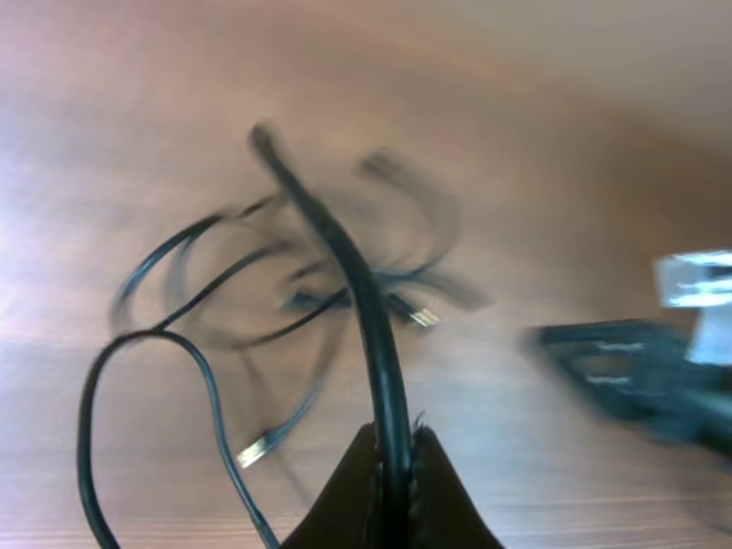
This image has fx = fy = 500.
farther object (pixel (499,171) | pixel (246,220)) - pixel (499,171)
closer: pixel (542,241) or pixel (253,394) - pixel (253,394)
pixel (444,412) z distance from camera - 0.505 metres
line length pixel (444,412) to pixel (246,220) - 0.273 metres
depth reading for pixel (235,377) - 0.433 metres
pixel (412,299) distance from viewpoint - 0.509 metres
3D dist pixel (412,299) to pixel (253,394) - 0.180 metres
